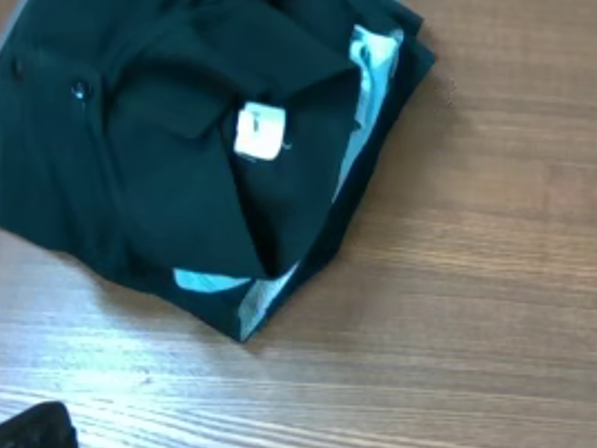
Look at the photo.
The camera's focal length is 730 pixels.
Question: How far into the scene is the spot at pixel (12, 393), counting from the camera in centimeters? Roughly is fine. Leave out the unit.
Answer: 51

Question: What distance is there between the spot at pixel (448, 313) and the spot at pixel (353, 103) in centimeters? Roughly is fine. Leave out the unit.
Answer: 16

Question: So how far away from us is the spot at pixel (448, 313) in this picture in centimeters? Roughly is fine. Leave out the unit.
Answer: 50

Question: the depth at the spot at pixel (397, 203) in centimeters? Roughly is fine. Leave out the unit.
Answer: 54

